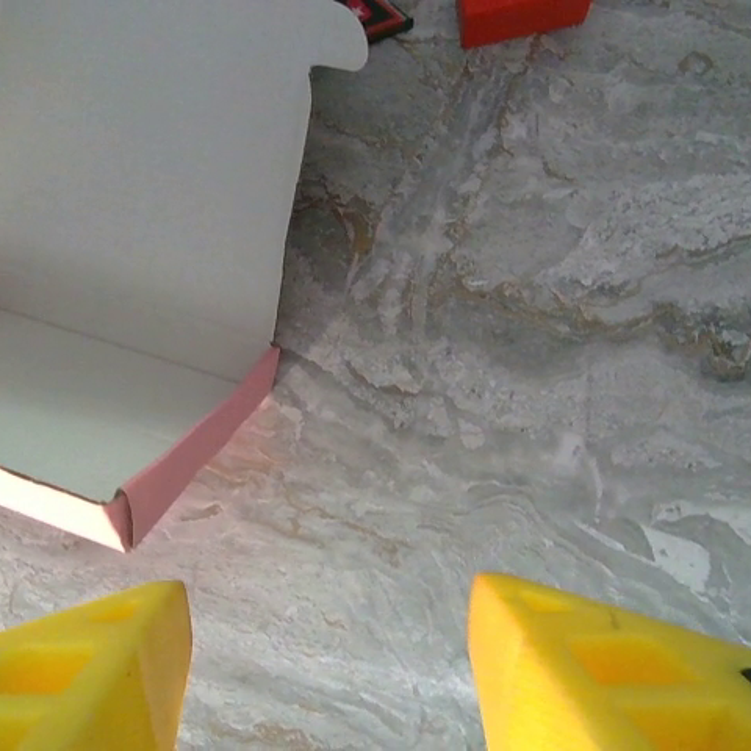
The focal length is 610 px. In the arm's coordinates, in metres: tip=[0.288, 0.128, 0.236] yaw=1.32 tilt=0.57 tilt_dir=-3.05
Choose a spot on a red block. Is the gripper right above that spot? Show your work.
Red block: pixel (488, 22)
Where the gripper would land: (419, 482)
Error right in the picture ≈ 0.042 m
Error up in the picture ≈ 0.221 m
Picture right, in the arm's axes = (cos(yaw), sin(yaw)) = (cos(1.32), sin(1.32)) = (0.248, 0.969)
Picture up, in the arm's axes = (-sin(yaw), cos(yaw)) = (-0.969, 0.248)
Move = error right × picture right + error up × picture up = 0.042 × (0.248, 0.969) + 0.221 × (-0.969, 0.248) = (-0.204, 0.096) m
Goal = tip + move = (0.288, 0.128) + (-0.204, 0.096) = (0.084, 0.224) m
Length of the move = √((-0.204)² + 0.096²) = 0.225 m
Lined up (within 0.02 m)? 0.225 ≥ 0.02, so no
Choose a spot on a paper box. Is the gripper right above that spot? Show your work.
Paper box: pixel (110, 147)
Where the gripper would land: (419, 482)
Error right in the picture ≈ -0.145 m
Error up in the picture ≈ 0.169 m
Picture right, in the arm's axes = (cos(yaw), sin(yaw)) = (cos(1.32), sin(1.32)) = (0.248, 0.969)
Picture up, in the arm's axes = (-sin(yaw), cos(yaw)) = (-0.969, 0.248)
Move = error right × picture right + error up × picture up = -0.145 × (0.248, 0.969) + 0.169 × (-0.969, 0.248) = (-0.200, -0.099) m
Goal = tip + move = (0.288, 0.128) + (-0.200, -0.099) = (0.088, 0.029) m
Length of the move = √((-0.200)² + (-0.099)²) = 0.223 m
Lined up (within 0.02 m)? 0.223 ≥ 0.02, so no
